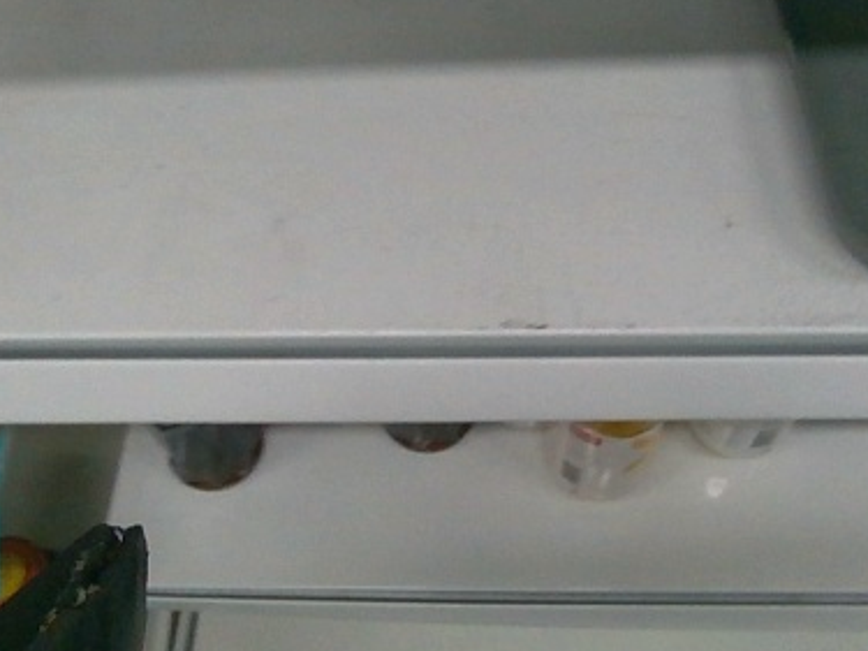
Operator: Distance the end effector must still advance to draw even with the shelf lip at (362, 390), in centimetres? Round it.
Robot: 18 cm.
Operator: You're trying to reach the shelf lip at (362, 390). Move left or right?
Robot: For the shelf lip at (362, 390), it's left.
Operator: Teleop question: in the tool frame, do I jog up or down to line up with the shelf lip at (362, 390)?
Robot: Move down.
